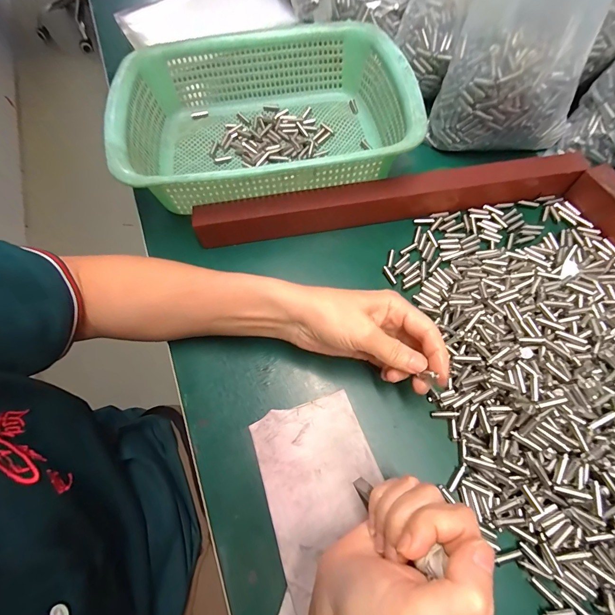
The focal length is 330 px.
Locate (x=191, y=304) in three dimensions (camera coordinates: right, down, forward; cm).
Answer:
(-9.4, -0.2, 26.9)

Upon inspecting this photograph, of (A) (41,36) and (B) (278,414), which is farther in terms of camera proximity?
(A) (41,36)

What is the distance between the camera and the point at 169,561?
0.328m

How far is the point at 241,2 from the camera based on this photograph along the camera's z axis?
0.565 meters

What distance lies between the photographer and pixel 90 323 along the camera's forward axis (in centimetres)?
27.5

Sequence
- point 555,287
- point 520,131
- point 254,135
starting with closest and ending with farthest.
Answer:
1. point 555,287
2. point 520,131
3. point 254,135

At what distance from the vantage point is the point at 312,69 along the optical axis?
0.413 meters

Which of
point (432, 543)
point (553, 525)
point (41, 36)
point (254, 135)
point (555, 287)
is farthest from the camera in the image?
point (41, 36)

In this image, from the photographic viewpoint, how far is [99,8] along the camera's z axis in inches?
25.82

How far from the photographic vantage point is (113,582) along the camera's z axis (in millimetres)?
241

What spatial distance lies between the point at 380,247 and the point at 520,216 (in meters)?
0.155

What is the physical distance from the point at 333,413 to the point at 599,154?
404 mm

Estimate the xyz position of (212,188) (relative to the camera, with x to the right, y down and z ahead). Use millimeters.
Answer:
(-88, -110, 308)

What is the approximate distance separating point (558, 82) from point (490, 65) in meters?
0.067

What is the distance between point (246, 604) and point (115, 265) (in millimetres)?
271

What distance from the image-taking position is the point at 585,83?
376 millimetres

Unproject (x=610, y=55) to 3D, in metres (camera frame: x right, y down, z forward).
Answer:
(0.317, -0.263, 0.349)

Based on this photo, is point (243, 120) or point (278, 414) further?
point (243, 120)

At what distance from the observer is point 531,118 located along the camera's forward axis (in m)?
0.338

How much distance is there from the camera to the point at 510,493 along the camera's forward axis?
0.776 feet

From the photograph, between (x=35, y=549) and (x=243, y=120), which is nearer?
(x=35, y=549)

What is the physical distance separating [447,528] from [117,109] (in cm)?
42.0

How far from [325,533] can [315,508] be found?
1.7 cm
